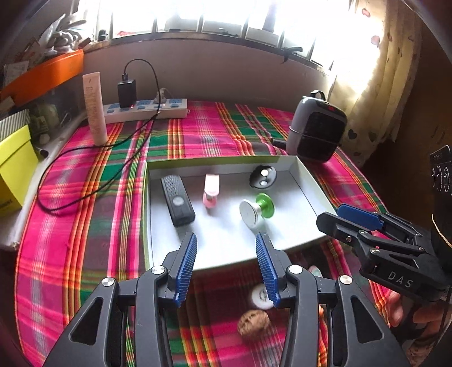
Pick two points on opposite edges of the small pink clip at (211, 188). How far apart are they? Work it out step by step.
Actual size ≈ 4.4 cm
Edges: (209, 208), (213, 174)
Size in pixels = sqrt((213 - 209)^2 + (208 - 174)^2) = 34 px
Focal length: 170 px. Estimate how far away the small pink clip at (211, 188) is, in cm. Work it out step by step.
Depth = focal length * actual size / size in pixels = 170 * 4.4 / 34 = 22.0 cm
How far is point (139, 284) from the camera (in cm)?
6.3
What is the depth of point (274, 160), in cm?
27.2
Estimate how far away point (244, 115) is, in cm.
44.2
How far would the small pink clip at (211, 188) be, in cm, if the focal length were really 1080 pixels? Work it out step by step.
Depth = focal length * actual size / size in pixels = 1080 * 4.4 / 34 = 139.8 cm
